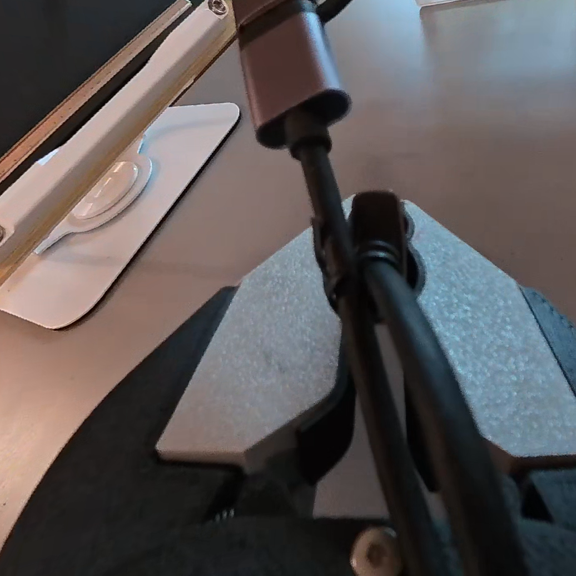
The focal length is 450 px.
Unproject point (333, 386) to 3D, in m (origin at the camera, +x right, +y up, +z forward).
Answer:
(0.008, -0.016, 0.076)

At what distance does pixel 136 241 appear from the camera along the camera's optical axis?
352 millimetres

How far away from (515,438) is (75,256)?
37.2 centimetres

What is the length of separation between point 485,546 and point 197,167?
357 millimetres

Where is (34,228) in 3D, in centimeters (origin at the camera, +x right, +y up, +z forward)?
(-12.1, 3.2, 25.4)

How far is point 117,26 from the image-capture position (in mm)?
285

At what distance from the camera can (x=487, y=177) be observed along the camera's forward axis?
0.22 metres

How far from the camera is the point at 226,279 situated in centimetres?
28.5

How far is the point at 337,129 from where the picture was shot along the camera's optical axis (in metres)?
0.31

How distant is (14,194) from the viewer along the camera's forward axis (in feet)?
0.79

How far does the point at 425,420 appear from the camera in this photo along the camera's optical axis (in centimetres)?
6.2

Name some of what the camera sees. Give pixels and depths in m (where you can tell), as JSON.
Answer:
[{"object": "thicker black cable", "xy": [433, 376]}, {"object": "grey metal hub", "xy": [287, 33], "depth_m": 0.087}, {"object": "white stand", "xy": [110, 172]}]

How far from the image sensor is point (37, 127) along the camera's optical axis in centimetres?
26.3
